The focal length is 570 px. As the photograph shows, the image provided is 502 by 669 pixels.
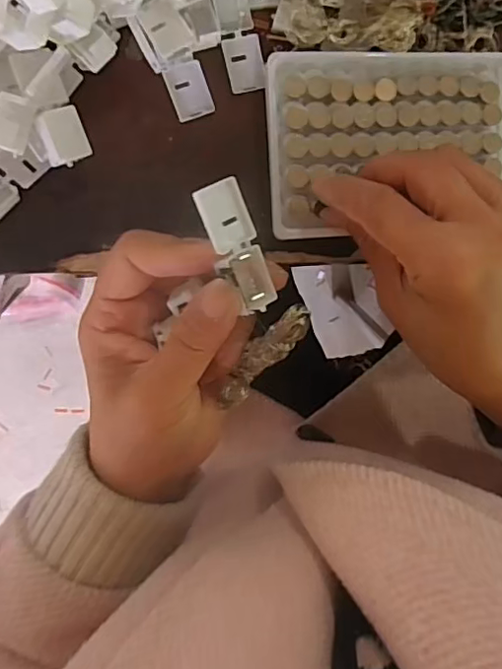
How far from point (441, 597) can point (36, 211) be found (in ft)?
0.815

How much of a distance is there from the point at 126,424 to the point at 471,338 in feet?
0.491

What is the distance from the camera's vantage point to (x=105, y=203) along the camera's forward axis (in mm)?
296

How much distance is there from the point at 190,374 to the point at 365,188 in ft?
0.354

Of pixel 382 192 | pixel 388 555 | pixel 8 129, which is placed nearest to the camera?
pixel 388 555

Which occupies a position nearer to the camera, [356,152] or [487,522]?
[487,522]

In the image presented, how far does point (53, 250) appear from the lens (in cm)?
29.8

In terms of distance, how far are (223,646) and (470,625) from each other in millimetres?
86

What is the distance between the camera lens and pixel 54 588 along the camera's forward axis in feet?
0.938

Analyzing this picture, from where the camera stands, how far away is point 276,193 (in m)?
0.287

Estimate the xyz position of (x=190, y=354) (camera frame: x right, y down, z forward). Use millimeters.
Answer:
(-23, 6, 236)

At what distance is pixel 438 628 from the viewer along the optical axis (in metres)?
0.187

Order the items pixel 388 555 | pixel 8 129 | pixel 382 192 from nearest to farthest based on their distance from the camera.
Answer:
1. pixel 388 555
2. pixel 382 192
3. pixel 8 129

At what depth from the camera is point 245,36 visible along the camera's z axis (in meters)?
0.275

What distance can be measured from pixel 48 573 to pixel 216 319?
0.148 m

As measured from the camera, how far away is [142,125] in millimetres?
289

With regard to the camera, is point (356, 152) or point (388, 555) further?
point (356, 152)

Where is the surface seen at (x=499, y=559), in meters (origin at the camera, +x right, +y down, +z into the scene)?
(0.086, 0.075, 0.198)

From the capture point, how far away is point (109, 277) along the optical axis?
0.246m

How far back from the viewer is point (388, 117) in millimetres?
273

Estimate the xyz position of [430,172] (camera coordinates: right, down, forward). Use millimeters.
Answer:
(77, -70, 229)

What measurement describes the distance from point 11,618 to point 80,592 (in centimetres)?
3.3

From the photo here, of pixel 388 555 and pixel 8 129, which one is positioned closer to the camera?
pixel 388 555
